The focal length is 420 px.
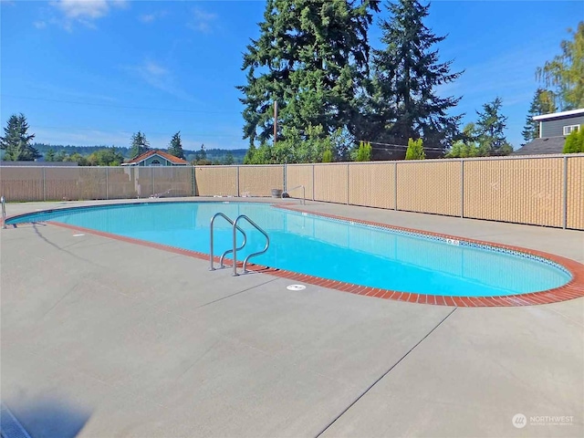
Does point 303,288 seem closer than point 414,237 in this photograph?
Yes

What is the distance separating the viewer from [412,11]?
99.8ft

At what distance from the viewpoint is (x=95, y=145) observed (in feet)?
209

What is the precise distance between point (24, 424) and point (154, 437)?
1156mm

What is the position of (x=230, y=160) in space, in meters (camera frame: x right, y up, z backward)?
(-7.13, 6.81, -49.16)

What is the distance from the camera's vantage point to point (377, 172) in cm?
1622

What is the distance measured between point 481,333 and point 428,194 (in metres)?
10.8

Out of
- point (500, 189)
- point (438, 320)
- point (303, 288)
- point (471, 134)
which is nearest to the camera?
point (438, 320)

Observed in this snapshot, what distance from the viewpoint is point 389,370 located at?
3.09 meters

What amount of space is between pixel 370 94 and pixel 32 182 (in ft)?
70.5

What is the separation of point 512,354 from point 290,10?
29396 mm

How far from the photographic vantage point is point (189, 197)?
76.1 feet

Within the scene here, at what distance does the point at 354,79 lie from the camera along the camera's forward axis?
94.3ft

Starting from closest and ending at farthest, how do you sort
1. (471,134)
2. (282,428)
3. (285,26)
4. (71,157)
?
(282,428) → (285,26) → (471,134) → (71,157)

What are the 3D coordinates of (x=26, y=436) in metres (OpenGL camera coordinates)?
(-1.77, -1.45, -2.84)

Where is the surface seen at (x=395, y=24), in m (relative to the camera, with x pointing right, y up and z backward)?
(7.47, 14.04, -30.62)

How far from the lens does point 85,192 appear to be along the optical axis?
21562 millimetres

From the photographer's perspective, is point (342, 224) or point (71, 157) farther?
point (71, 157)

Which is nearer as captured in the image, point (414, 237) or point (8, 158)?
point (414, 237)

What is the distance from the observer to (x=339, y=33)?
28250 mm

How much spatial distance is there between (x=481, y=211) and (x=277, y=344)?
1019cm

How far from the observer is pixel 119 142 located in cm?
5516

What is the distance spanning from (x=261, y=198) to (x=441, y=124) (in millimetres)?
17371
